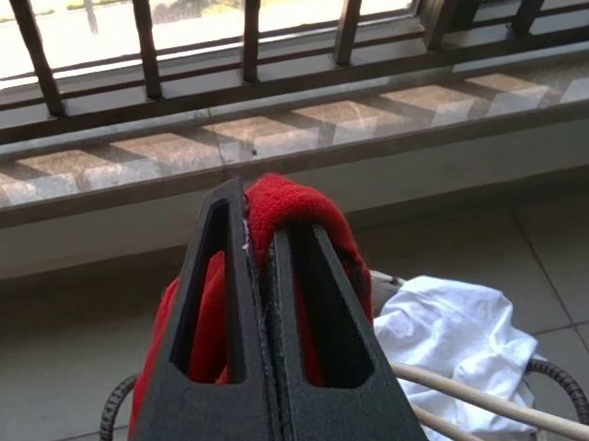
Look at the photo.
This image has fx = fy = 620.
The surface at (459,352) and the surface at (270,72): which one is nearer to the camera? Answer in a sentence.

From the camera's viewpoint, the closer of the surface at (459,352) and the surface at (270,72) is the surface at (459,352).

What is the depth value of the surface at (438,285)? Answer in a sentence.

The surface at (438,285) appears at a camera distance of 699 millimeters.

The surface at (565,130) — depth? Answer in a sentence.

Along the camera's viewing axis, the surface at (565,130) is 1053 millimeters out.

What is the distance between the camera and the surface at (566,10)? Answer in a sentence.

Along the camera's viewing axis, the surface at (566,10) is 963 millimeters out.

